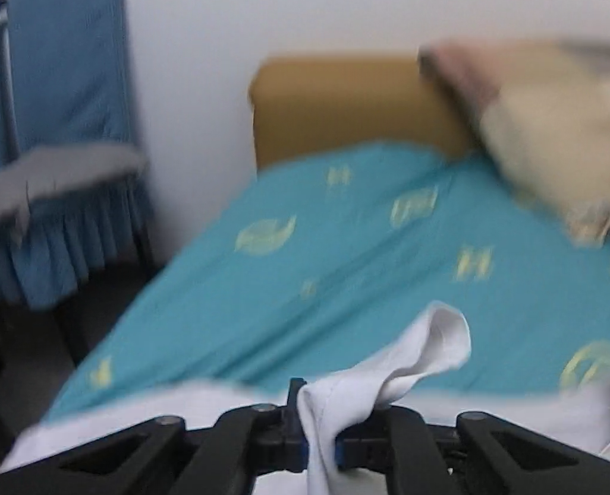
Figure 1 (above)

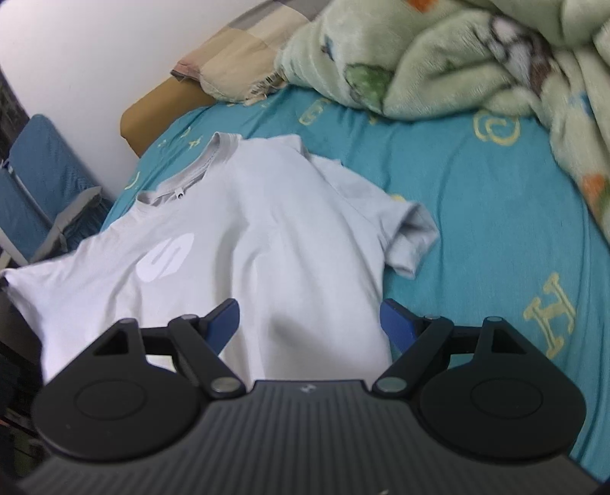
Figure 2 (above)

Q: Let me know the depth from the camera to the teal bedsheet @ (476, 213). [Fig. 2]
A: 22.1 centimeters
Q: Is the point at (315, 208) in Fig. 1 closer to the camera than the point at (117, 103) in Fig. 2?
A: yes
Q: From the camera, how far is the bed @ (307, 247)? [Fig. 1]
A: 47.7 centimeters
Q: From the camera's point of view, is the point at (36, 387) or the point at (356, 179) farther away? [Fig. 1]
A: the point at (36, 387)
